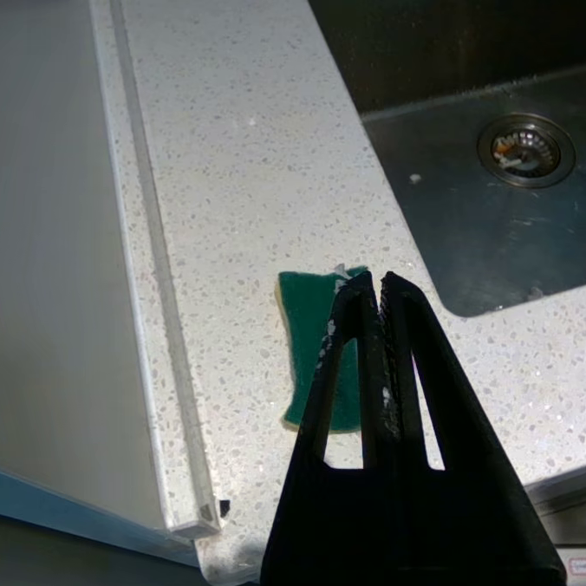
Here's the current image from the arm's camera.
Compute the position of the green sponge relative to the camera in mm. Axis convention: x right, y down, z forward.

[-12, -19, 336]

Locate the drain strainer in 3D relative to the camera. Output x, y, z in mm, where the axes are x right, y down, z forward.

[242, -209, 683]

